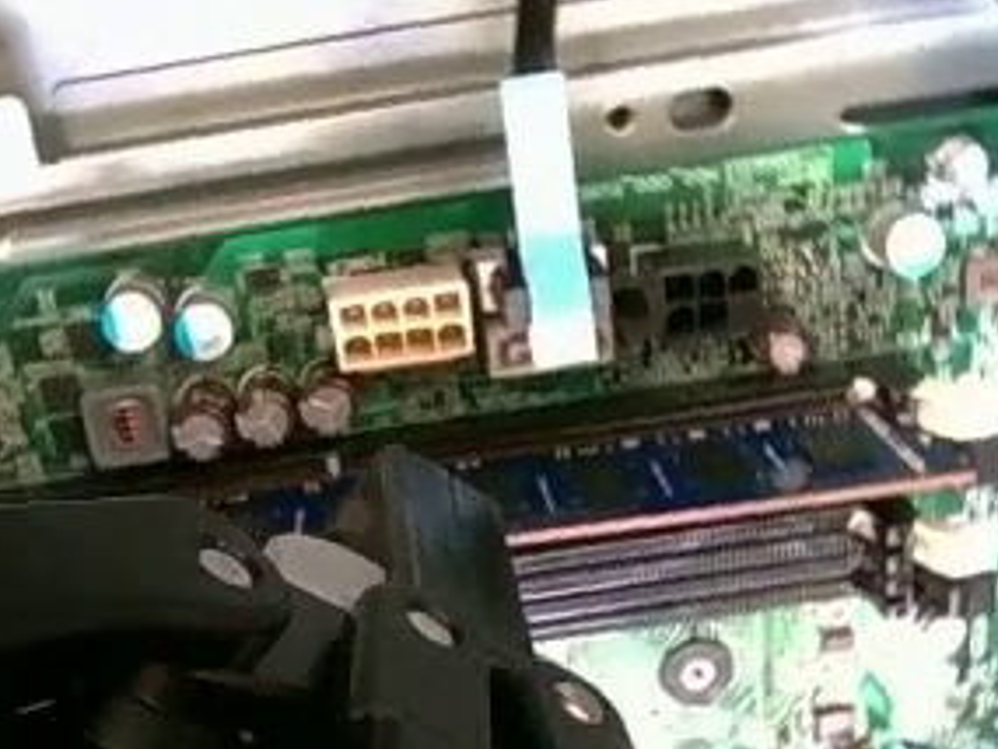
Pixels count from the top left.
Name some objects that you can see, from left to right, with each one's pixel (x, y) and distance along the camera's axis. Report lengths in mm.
white cable connector: [555, 267]; 174 mm
blue RAM module: [821, 453]; 178 mm

